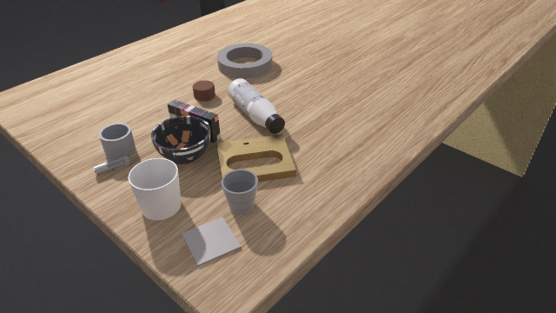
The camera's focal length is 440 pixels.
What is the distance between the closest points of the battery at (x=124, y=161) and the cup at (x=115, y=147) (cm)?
0.7

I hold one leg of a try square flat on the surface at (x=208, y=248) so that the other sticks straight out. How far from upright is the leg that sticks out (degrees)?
0

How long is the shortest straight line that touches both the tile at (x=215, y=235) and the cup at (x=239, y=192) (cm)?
1.6

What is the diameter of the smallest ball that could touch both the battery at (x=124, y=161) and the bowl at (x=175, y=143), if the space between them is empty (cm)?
4.3

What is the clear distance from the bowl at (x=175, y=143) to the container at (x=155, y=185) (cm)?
4.0

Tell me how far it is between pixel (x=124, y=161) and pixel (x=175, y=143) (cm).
8.3

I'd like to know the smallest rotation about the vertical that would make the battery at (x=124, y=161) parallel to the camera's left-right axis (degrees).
32

